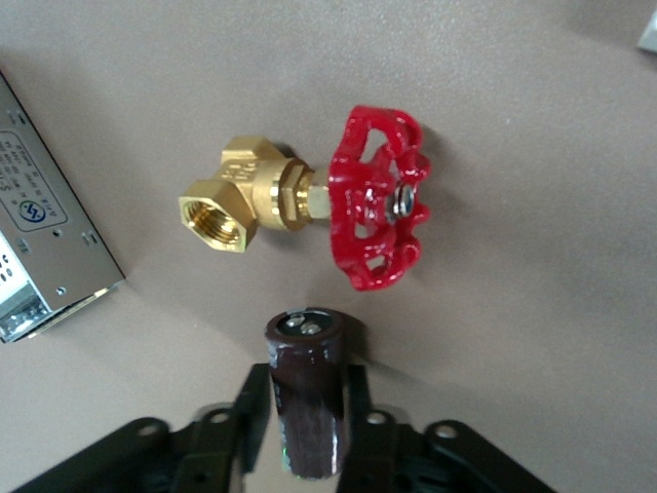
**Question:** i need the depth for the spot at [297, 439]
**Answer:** Approx. 5.8 inches.

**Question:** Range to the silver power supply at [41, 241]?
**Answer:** Approx. 6.8 inches.

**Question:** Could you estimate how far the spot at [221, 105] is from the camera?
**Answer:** Approx. 5.9 inches.

